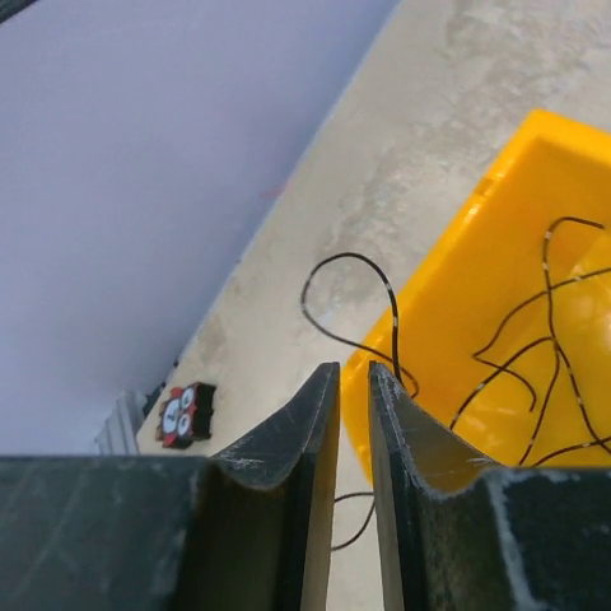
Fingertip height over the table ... 0.12 metres
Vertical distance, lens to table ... 0.22 metres
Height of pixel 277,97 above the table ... 0.03 metres
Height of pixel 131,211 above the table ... 0.09 metres
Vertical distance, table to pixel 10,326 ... 0.14 metres
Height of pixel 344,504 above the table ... 0.00 metres
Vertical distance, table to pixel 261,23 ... 0.07 metres
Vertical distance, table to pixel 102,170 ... 0.13 metres
